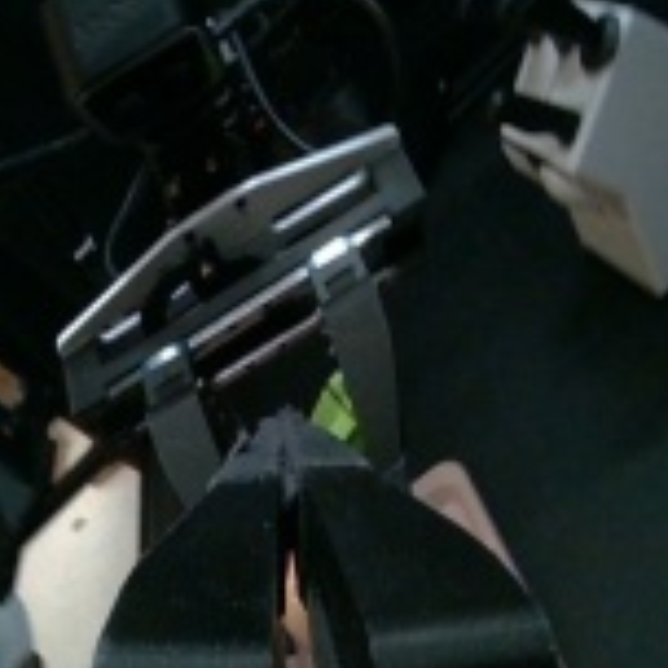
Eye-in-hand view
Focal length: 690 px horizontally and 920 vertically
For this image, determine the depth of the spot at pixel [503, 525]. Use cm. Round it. Roughly 41 centimeters from the viewpoint.
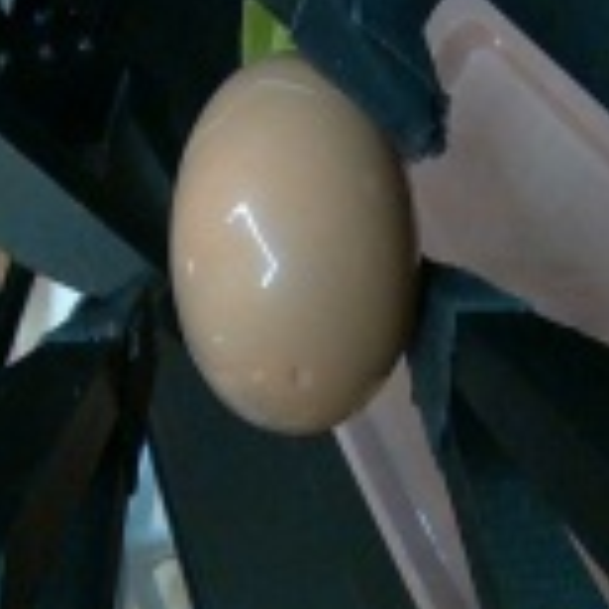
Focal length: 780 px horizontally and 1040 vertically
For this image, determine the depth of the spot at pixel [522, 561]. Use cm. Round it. Roughly 12 centimeters from the viewpoint.
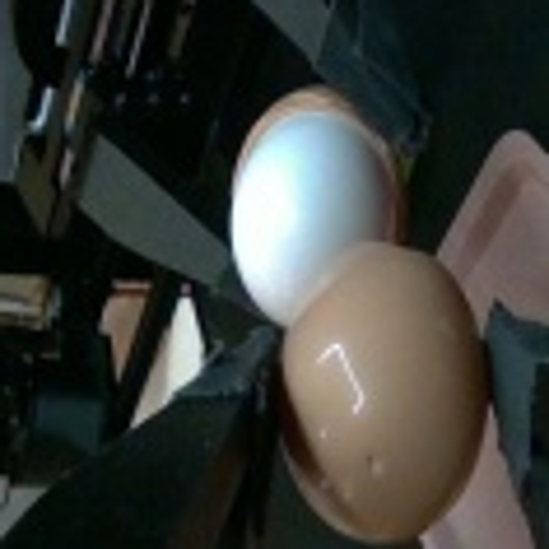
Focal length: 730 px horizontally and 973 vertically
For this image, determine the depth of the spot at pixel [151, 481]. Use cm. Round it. Roughly 9 centimeters from the viewpoint.
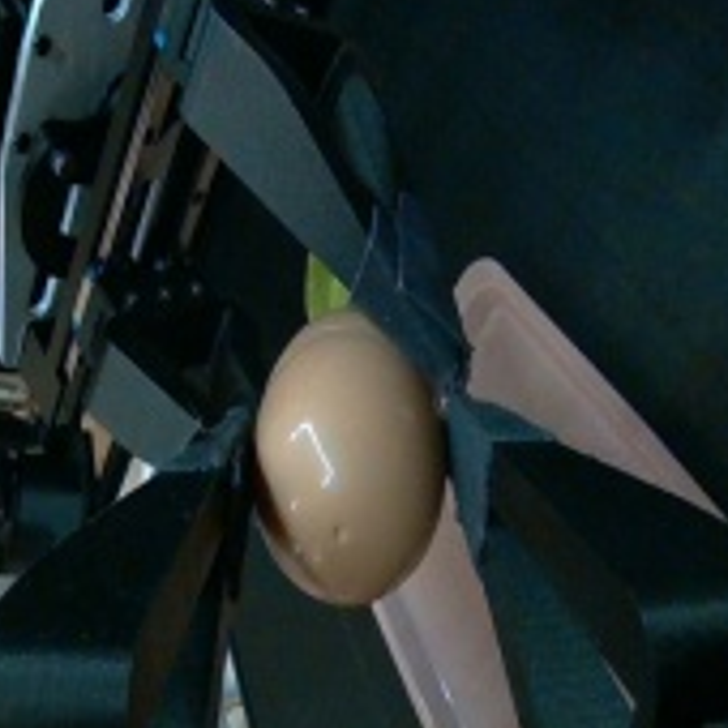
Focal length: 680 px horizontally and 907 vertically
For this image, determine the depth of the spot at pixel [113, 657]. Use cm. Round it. Roughly 7 centimeters from the viewpoint.
